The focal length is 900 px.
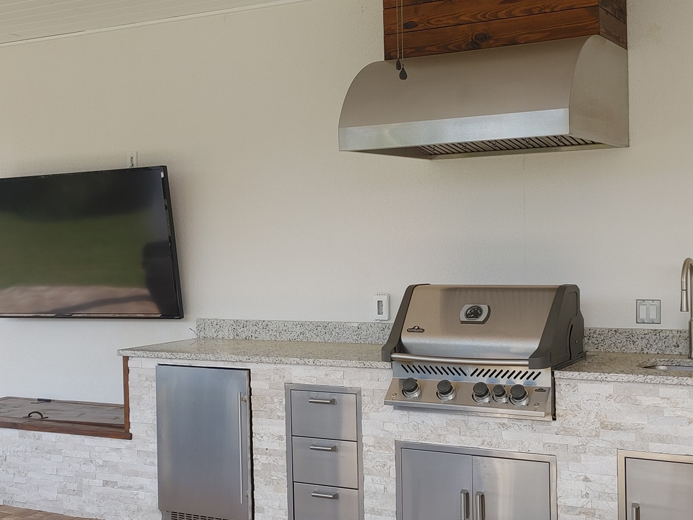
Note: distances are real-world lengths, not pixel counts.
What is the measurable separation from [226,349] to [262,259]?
0.60m

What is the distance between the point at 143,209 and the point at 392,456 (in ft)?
6.71

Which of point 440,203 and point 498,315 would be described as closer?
point 498,315

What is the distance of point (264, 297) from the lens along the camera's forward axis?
4.66 meters

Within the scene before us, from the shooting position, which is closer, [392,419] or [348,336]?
[392,419]

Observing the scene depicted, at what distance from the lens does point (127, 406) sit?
4.33 metres

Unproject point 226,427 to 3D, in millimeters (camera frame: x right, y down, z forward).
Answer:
(-528, 741, 4022)

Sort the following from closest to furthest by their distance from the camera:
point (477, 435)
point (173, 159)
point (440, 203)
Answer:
point (477, 435), point (440, 203), point (173, 159)

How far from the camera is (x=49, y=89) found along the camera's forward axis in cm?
531

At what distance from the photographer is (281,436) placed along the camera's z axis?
3906mm

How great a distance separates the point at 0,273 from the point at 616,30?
3.73 m

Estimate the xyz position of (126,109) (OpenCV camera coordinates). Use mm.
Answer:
(-1208, -830, 5057)

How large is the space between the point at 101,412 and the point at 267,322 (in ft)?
3.48

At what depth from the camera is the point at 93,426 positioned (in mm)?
4507

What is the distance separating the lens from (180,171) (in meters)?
4.91

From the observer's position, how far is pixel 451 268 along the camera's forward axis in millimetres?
4100

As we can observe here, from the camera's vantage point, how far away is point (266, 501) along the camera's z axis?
3.95 meters

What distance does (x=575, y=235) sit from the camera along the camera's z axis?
3790 mm

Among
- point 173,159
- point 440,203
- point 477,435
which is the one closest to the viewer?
point 477,435

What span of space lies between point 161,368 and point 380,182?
1.33 m

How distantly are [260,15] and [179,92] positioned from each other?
632 mm

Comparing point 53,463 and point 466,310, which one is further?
point 53,463

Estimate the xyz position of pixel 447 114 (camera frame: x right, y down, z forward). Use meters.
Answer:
(0.37, -0.53, 3.28)
